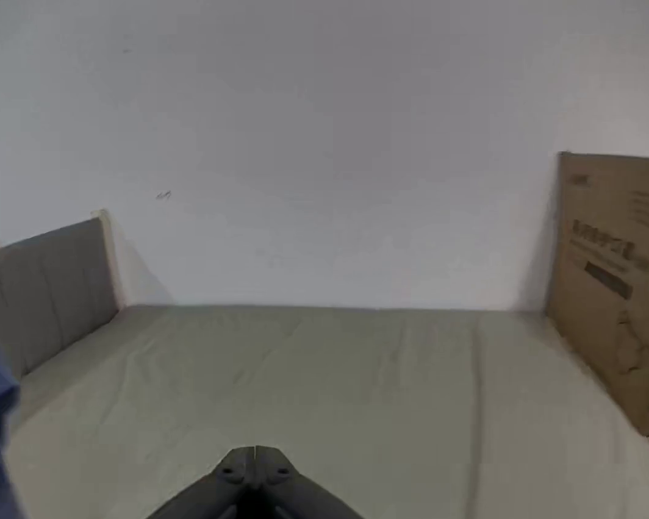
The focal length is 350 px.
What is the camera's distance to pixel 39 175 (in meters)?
1.070

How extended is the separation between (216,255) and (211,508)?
42.78 inches

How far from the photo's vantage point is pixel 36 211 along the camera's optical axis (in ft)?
3.647

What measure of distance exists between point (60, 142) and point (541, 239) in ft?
5.658

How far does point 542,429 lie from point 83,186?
153.7 cm

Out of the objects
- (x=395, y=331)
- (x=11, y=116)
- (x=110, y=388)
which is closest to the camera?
(x=110, y=388)

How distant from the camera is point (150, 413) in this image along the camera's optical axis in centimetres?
56.8

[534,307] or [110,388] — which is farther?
[534,307]

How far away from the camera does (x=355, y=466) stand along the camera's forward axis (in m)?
0.462

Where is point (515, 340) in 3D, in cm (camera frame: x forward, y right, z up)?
(83.3, 51.8, -19.5)

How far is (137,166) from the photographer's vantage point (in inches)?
41.14

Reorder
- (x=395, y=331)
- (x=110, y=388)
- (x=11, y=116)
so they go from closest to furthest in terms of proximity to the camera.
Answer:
(x=110, y=388) → (x=395, y=331) → (x=11, y=116)

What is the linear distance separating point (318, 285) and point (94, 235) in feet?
2.607

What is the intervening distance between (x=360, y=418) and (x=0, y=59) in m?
1.986

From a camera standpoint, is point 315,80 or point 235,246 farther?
point 235,246

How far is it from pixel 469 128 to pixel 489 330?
0.562m

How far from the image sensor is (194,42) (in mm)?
922

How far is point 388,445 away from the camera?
19.95 inches

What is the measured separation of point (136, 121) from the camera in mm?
1002

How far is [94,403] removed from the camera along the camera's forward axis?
578 millimetres

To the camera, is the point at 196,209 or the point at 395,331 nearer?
the point at 395,331

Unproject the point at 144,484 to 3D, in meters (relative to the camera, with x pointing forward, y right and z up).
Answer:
(0.394, -0.262, -0.339)

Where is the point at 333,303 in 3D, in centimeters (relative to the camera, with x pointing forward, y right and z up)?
(109.3, 3.1, -13.8)
